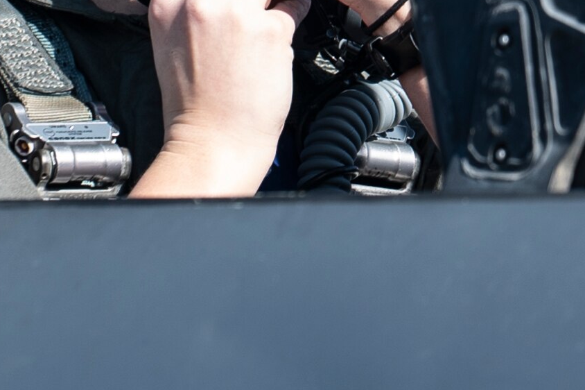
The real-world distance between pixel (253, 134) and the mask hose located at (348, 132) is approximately 0.2 metres.
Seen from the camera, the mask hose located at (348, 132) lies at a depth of 1.5 metres.
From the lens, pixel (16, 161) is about 1.3 metres away.
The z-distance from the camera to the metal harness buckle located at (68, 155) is 1.3 metres.
